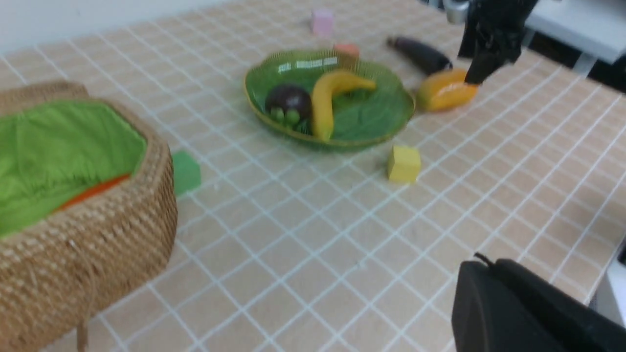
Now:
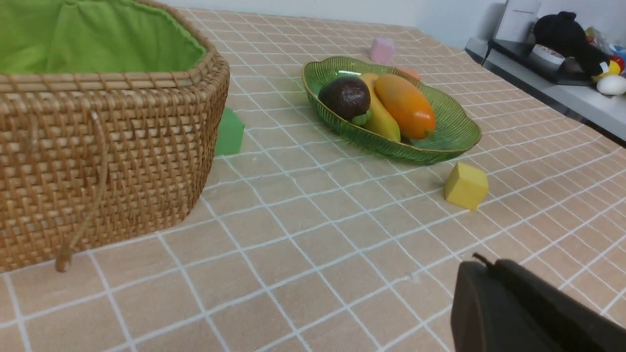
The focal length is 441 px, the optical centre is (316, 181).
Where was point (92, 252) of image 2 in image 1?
[102, 315]
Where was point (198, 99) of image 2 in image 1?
[148, 196]
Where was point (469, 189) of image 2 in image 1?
[405, 169]
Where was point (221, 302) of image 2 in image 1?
[207, 331]
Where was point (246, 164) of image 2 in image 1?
[209, 194]
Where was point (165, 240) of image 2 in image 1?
[155, 289]
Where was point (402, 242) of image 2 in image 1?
[351, 234]
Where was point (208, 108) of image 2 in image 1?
[158, 196]
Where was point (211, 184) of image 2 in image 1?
[182, 225]
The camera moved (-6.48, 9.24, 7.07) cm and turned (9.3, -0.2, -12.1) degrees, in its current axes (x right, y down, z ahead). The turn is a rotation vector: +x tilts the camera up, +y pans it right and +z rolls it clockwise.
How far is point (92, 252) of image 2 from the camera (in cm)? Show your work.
Same point in image 1: (102, 315)
Lens distortion: small
Corrected for the turn = (102, 315) rotated by (-9.3, 0.2, 12.1) degrees = (59, 345)
Parallax in y = 345 - 252 = 93 px
Pixels from centre = 345 - 181 = 164 px
Depth = (focal length * move down - pixels from centre * move ahead) / parallax = (441 * 9.24 - 164 * 7.07) / 93 = (4074.84 - 1159.48) / 93 = 2915.36 / 93 = 31.3 cm
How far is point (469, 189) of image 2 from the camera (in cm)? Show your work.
Same point in image 1: (405, 169)
Lens distortion: small
Corrected for the turn = (405, 169) rotated by (-9.3, 0.2, 12.1) degrees = (401, 260)
Parallax in y = 260 - 189 = 71 px
Pixels from centre = 260 - 181 = 79 px
Depth = (focal length * move down - pixels from centre * move ahead) / parallax = (441 * 9.24 - 79 * 7.07) / 71 = (4074.84 - 558.53) / 71 = 3516.31 / 71 = 49.5 cm
